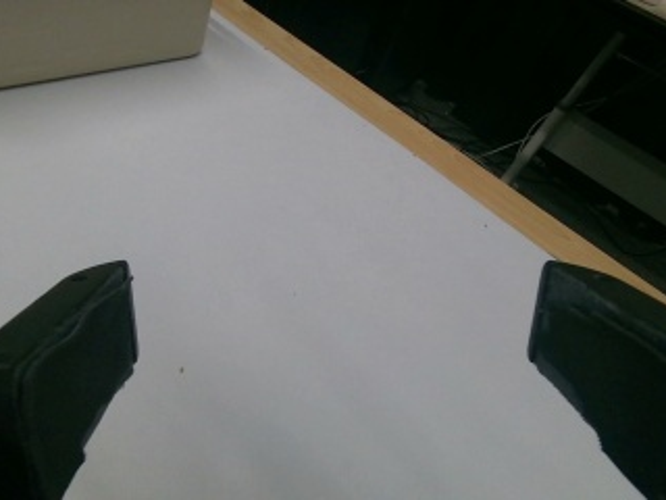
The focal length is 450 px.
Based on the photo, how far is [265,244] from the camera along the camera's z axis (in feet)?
0.941

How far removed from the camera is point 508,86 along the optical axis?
6.074 feet

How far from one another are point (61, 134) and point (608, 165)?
1.628 metres

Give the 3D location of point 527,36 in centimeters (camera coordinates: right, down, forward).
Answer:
(71.7, -79.2, 173.3)

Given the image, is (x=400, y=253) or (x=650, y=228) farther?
(x=650, y=228)

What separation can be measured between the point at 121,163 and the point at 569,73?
1.733 metres

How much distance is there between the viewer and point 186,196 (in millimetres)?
291

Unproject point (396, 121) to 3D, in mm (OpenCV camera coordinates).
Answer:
(68, -139, 499)

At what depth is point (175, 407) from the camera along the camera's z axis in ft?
0.659

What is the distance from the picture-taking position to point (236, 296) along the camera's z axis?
0.829ft

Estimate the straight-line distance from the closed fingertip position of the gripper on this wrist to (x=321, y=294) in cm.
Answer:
16.3

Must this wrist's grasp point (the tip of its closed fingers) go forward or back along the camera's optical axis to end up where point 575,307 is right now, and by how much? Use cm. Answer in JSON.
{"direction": "back", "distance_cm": 2.6}

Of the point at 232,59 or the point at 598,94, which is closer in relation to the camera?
the point at 232,59

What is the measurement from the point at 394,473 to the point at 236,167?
0.733ft

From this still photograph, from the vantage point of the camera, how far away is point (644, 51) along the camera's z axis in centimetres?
136.2

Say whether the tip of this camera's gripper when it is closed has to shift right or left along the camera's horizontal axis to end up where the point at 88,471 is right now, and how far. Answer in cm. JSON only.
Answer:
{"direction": "left", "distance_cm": 9.7}

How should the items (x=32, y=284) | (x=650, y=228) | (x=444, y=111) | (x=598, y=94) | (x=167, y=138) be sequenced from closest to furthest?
(x=32, y=284), (x=167, y=138), (x=598, y=94), (x=650, y=228), (x=444, y=111)

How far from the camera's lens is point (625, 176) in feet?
4.929

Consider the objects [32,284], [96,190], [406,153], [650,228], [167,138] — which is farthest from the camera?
[650,228]

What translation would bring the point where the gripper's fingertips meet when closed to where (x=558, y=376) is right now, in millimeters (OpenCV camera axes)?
(44, 18, -22)

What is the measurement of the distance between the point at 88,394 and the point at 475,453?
0.716 ft

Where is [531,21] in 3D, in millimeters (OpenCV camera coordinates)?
(722, -834, 1710)

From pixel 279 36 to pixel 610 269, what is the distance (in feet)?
1.446

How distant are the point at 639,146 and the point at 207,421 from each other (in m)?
1.677

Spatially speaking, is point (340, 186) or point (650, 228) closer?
point (340, 186)

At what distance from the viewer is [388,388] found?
0.247m

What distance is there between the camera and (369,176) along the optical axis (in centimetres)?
37.6
